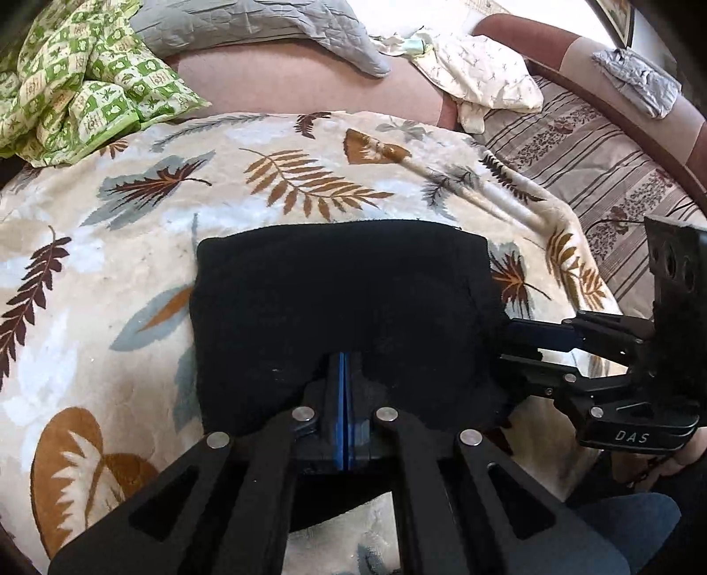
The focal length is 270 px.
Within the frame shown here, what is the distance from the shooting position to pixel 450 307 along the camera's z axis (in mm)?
147

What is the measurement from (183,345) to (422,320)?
5.22 inches

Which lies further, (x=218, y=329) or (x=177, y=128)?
(x=177, y=128)

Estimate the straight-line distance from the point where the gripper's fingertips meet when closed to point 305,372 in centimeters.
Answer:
2.3

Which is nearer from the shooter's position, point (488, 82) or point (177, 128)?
point (177, 128)

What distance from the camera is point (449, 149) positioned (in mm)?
457

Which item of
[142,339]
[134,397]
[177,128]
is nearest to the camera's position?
[134,397]

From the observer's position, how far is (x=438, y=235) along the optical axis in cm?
17.9

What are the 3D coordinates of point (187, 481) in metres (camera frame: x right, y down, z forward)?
(-0.039, 0.049, 0.048)

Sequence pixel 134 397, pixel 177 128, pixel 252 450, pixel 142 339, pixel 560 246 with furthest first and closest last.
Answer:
pixel 177 128 > pixel 560 246 > pixel 142 339 > pixel 134 397 > pixel 252 450

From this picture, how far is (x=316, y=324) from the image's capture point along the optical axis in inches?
4.96

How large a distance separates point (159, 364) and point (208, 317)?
47 mm

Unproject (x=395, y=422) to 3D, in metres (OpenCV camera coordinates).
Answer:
(0.016, 0.039, 0.073)

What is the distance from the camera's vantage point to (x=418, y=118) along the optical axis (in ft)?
1.82

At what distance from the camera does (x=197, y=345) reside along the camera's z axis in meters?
0.12

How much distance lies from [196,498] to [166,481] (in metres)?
0.01

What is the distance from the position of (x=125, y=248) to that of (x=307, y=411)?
0.20m

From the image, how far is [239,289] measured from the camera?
0.421 feet

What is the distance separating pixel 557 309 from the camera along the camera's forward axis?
0.23m

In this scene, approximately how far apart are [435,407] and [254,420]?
0.280ft

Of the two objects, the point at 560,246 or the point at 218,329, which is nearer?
the point at 218,329

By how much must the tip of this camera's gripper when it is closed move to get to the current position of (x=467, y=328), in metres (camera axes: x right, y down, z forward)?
(0.074, -0.012, 0.015)

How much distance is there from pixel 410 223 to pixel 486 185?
0.880 ft

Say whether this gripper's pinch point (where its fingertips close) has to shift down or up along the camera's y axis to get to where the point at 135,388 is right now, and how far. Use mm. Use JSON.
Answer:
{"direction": "down", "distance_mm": 20}

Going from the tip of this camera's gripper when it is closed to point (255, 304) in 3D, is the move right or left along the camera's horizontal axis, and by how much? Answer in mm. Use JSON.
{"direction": "left", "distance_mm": 40}

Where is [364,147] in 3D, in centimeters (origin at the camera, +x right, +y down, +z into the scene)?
(3.7, -21.3, 36.8)

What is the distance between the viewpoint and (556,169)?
394 mm
